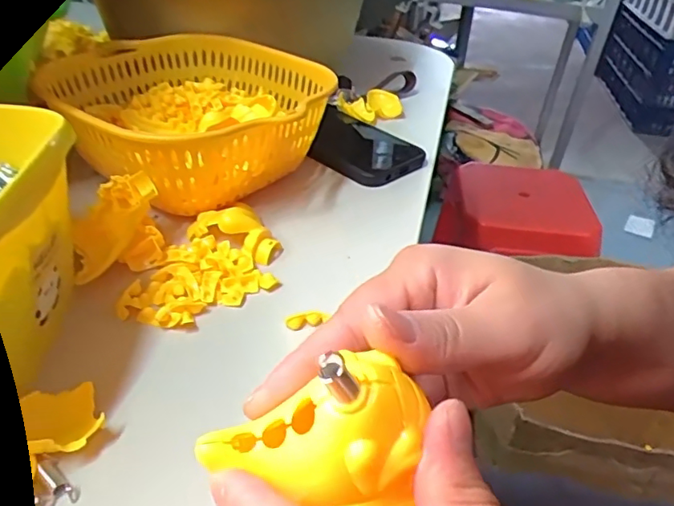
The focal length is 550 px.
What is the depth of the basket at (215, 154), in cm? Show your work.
Edge pixels: (32, 87), (337, 87)
Real size ~ 24.6 cm
Apparent size = 337 - 32 = 305 px
Depth = focal length * real size / apparent size = 550 * 24.6 / 305 = 44.4 cm
